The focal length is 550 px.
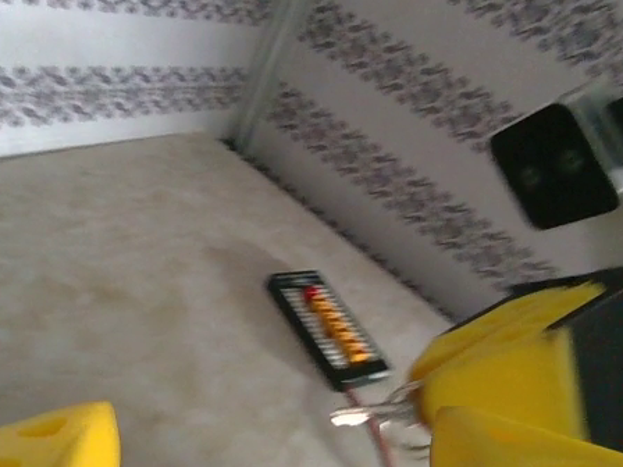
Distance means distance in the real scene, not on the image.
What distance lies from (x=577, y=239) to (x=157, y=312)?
1.562 ft

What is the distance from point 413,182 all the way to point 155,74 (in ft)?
1.20

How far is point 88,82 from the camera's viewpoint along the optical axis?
1.995 ft

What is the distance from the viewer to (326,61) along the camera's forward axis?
2.550ft

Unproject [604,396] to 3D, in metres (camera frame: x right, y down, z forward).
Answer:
(0.072, 0.040, 0.139)

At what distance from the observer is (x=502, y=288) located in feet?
2.33

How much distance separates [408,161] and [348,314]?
262mm

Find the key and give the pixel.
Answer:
(367, 417)

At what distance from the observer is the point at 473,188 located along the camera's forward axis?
0.70m

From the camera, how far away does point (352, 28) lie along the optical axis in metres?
0.74

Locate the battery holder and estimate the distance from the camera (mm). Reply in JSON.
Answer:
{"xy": [321, 323], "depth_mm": 549}

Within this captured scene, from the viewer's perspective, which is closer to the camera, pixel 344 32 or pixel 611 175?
pixel 611 175

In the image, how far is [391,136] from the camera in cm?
75.0

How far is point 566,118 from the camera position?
0.18 metres

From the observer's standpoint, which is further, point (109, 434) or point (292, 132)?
point (292, 132)

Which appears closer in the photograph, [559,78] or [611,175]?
[611,175]

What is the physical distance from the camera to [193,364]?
0.46 metres

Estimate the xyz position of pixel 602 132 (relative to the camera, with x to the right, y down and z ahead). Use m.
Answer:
(0.092, -0.032, 0.179)

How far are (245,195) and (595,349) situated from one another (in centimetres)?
60.7
